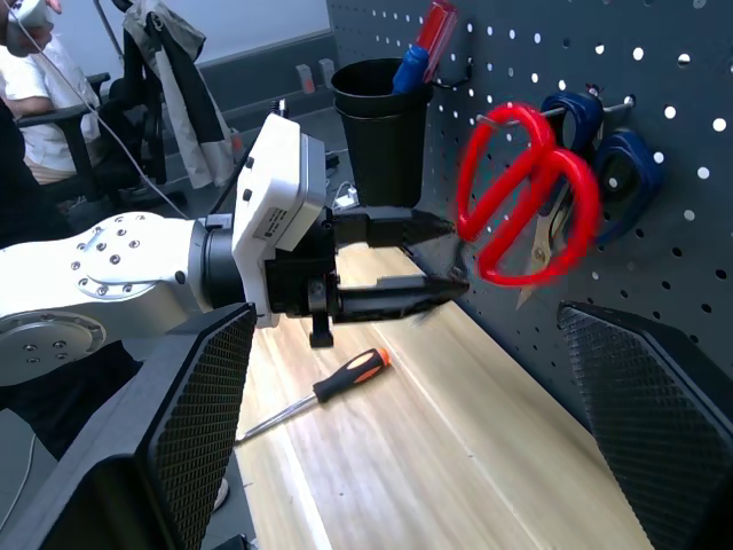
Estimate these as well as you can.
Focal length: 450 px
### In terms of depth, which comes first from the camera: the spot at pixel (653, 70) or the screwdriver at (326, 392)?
The spot at pixel (653, 70)

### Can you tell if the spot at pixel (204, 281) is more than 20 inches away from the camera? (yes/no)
No

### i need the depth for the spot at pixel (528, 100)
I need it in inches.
11.6 inches

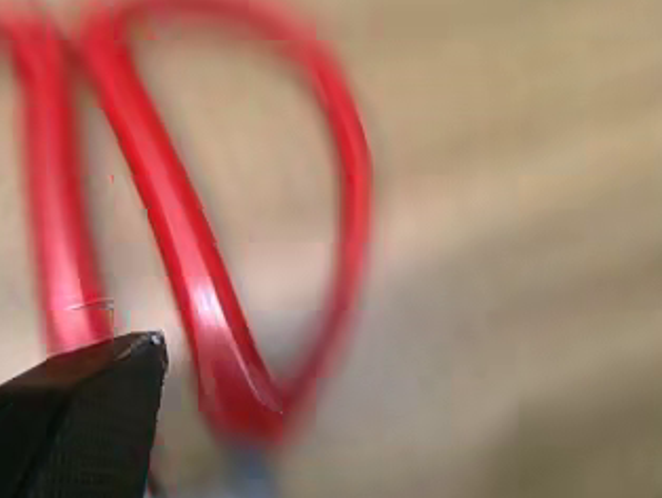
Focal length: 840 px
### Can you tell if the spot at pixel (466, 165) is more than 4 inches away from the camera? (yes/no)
Yes

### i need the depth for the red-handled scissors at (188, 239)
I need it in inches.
5.6 inches

